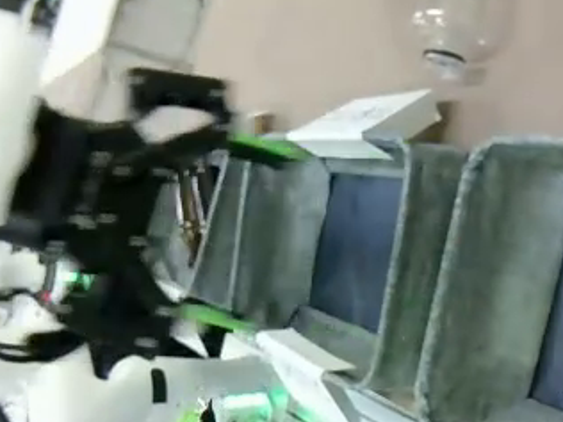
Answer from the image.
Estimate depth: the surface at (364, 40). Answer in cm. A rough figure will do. 76 centimetres.
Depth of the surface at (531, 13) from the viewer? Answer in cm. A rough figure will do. 55 centimetres.
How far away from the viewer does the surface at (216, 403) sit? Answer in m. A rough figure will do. 1.01 metres.
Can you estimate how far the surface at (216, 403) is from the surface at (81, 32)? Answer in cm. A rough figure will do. 162 centimetres.
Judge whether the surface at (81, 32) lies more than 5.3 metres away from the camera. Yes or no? No.
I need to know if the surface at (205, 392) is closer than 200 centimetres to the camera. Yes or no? Yes.
